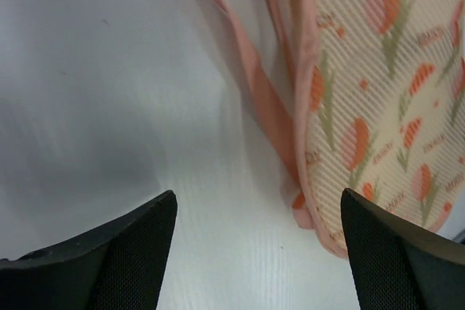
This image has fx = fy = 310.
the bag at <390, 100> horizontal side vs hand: Right
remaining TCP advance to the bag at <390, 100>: 0.07 metres
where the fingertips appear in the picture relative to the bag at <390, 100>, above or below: Below
